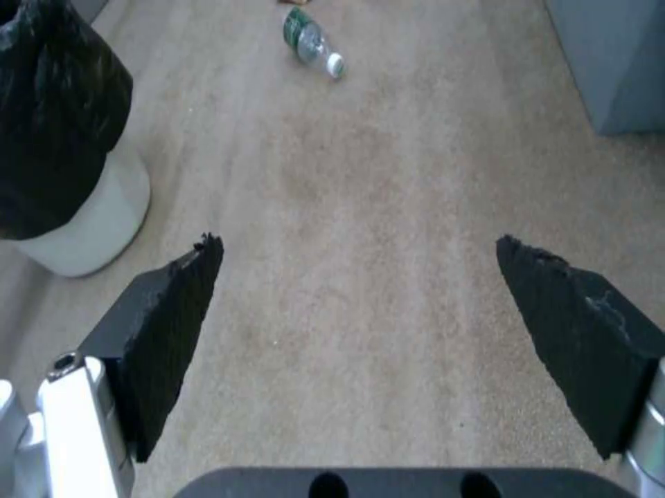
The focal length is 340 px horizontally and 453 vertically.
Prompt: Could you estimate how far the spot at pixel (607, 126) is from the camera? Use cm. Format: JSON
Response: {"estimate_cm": 47.0}

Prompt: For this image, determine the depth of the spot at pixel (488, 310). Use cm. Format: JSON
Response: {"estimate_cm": 41.1}

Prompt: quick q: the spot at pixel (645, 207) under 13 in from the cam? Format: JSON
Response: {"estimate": false}

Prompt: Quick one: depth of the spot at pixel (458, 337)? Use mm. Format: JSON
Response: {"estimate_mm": 404}

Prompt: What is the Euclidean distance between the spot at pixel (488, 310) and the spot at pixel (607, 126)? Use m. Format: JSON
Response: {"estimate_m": 0.277}

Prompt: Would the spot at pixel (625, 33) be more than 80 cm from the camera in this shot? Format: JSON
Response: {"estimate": false}

